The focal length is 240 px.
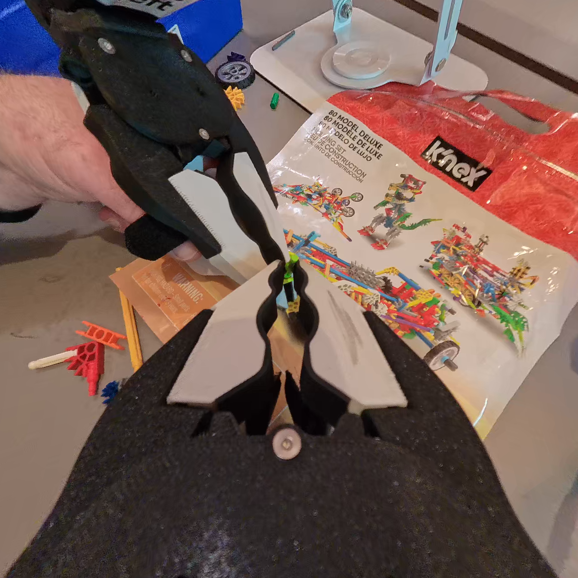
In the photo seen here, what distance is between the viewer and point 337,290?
0.108 meters

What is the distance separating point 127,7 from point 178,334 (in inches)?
5.39

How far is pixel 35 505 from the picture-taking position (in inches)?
5.63

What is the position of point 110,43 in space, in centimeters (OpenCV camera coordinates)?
(-7.1, -9.8, 9.7)

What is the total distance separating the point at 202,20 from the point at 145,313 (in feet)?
1.060

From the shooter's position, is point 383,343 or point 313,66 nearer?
point 383,343

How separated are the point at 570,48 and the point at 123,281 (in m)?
0.502

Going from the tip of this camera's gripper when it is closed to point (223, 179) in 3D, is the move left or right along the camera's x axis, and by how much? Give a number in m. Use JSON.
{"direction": "left", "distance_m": 0.039}

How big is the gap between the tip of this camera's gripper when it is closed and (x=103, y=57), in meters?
0.119

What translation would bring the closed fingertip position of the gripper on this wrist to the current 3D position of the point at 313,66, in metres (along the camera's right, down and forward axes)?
(0.028, -0.237, 0.122)

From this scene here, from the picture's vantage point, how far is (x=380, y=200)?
0.203m

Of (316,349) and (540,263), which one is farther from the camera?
(540,263)

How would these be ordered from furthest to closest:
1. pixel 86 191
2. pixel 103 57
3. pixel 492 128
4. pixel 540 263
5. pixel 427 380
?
pixel 492 128 > pixel 540 263 > pixel 86 191 > pixel 103 57 > pixel 427 380

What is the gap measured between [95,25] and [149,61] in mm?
19

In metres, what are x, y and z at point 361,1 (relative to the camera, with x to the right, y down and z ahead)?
(0.096, -0.382, 0.322)

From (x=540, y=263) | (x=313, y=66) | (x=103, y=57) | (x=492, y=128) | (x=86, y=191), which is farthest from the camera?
(x=313, y=66)

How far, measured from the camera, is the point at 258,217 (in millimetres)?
149

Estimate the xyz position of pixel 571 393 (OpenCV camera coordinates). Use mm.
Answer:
(170, 63, 146)

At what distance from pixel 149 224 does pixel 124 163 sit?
0.100 ft

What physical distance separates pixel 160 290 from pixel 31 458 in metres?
0.128

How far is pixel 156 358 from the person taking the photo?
0.245ft

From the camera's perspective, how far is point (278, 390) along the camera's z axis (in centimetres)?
14.6

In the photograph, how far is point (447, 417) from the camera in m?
0.060

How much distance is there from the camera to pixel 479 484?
49mm

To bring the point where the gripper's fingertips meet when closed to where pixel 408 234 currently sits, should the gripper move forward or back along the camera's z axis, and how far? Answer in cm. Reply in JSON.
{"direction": "forward", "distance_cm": 3.7}

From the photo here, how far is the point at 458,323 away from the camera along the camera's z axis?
0.160m
